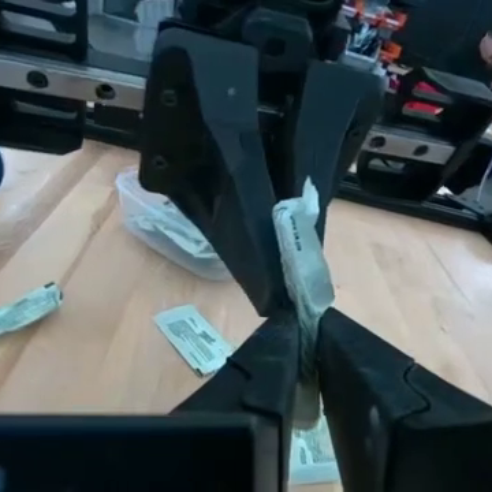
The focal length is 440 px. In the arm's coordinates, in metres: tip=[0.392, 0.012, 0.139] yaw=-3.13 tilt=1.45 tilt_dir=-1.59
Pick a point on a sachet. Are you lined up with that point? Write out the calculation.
Sachet: pixel (302, 253)
Going straight down, the gripper lands at: (303, 324)
Error right in the picture ≈ -0.004 m
Error up in the picture ≈ 0.005 m
Picture right, in the arm's axes = (cos(yaw), sin(yaw)) = (cos(-3.13), sin(-3.13)) = (-1.000, -0.012)
Picture up, in the arm's axes = (-sin(yaw), cos(yaw)) = (0.012, -1.000)
Move = error right × picture right + error up × picture up = -0.004 × (-1.000, -0.012) + 0.005 × (0.012, -1.000) = (0.004, -0.005) m
Target = tip + move = (0.392, 0.012) + (0.004, -0.005) = (0.396, 0.007) m
Length of the move = √(0.004² + (-0.005)²) = 0.006 m
Lined up (within 0.02 m)? 0.006 < 0.02, so yes
